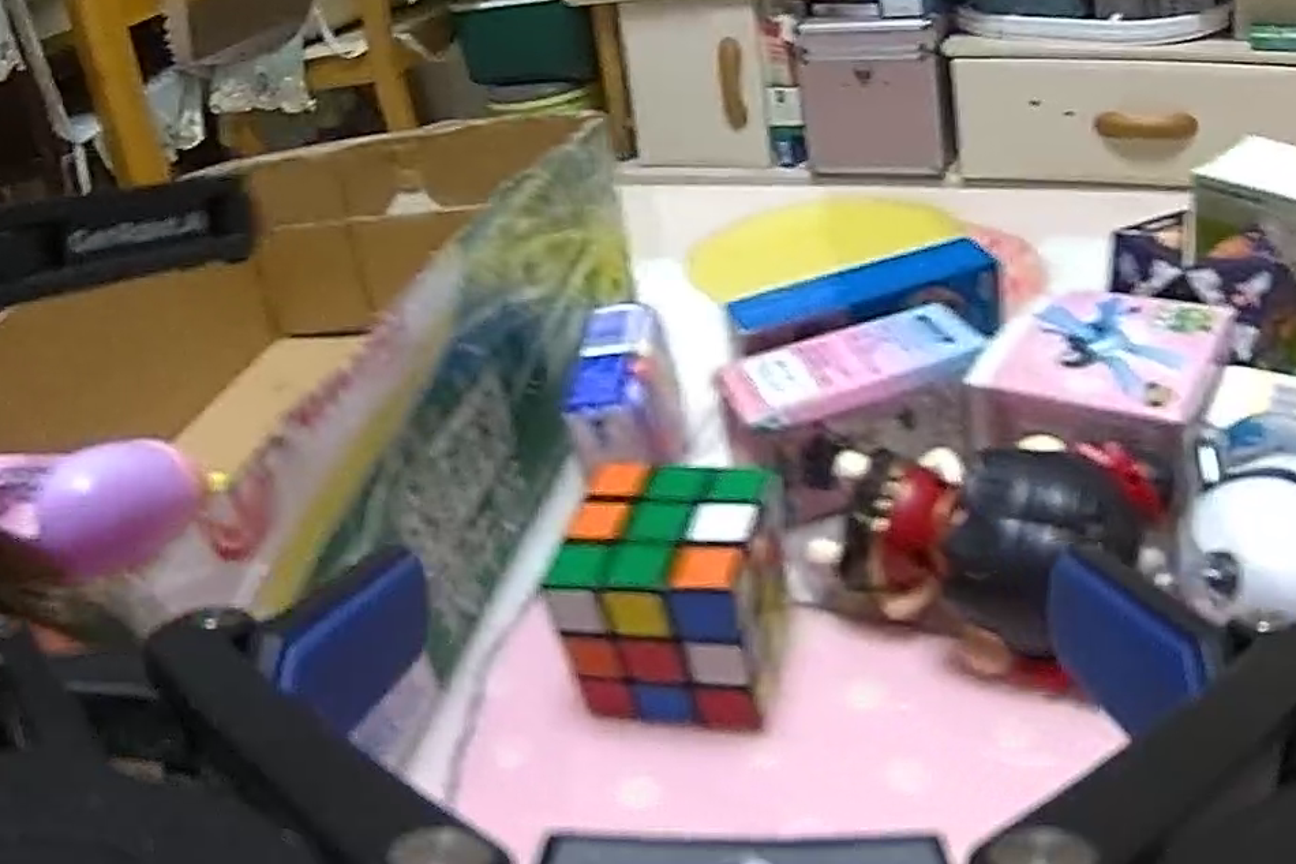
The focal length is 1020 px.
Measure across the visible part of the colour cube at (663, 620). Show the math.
True span ≈ 6.6 cm
Opposite edges: (660, 722), (670, 466)
Span in the image = √((670 − 660)² + (722 − 466)²) = 256 px
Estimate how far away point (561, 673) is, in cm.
26.7
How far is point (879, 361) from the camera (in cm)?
30.6
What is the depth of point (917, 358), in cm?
30.4
